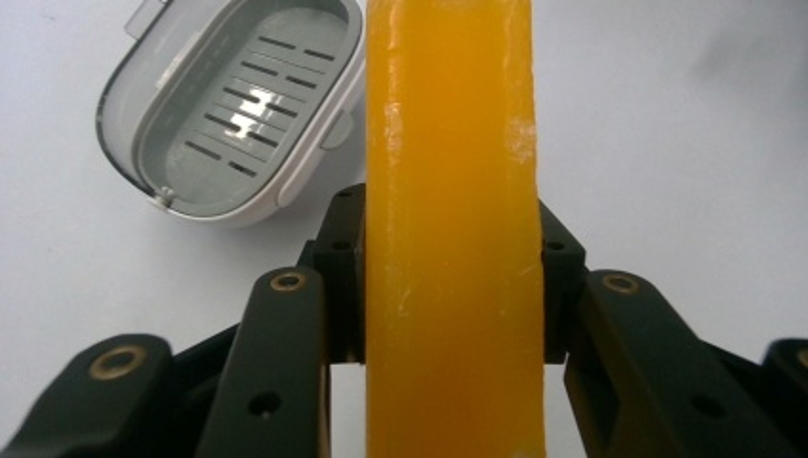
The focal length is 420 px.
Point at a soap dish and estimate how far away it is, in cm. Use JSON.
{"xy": [233, 109], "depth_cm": 20.1}
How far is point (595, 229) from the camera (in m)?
0.216
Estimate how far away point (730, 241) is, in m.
0.215
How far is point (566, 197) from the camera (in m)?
0.220
